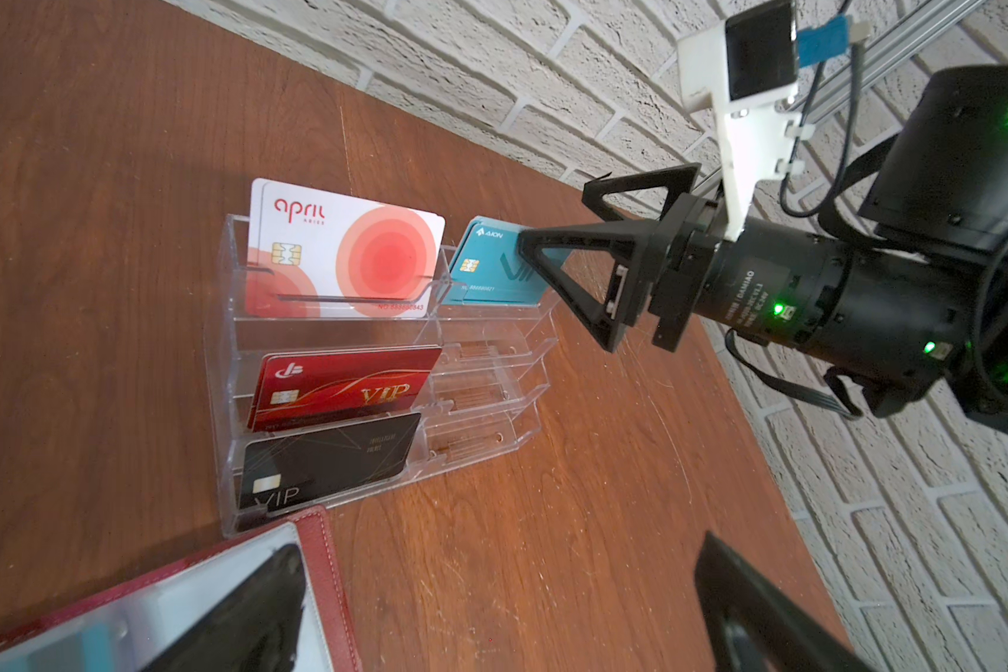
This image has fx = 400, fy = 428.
In the wrist camera's frame, what's the left/right, up/down and forward/back translation from the black card located at (298,469) to the teal credit card located at (491,274)? I need it in meters.
right 0.090, then up 0.092, then forward 0.049

With the wrist camera held in place, toward which side should the red card located at (314,387) be moved to centre it horizontally in the image?
right

I need the image direction: is the teal credit card located at (491,274) up or down from the red card located at (314,387) in this shot?
up

